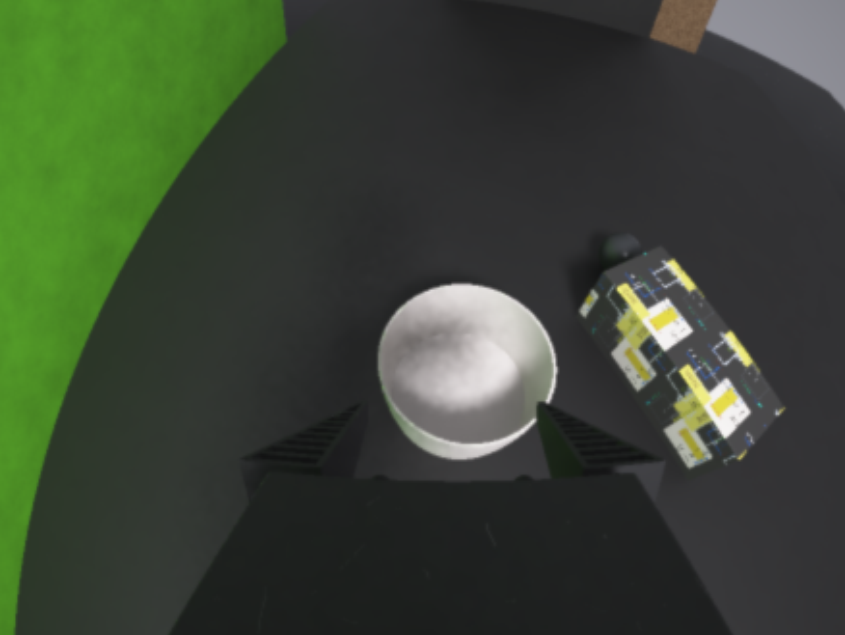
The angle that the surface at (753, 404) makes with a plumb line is 90°.
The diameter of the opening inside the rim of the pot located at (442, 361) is 11 centimeters.
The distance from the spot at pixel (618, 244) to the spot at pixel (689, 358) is 13 centimeters.
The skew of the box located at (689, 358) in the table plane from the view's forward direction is 31°.
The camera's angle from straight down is 31°.
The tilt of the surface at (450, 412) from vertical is 90°.
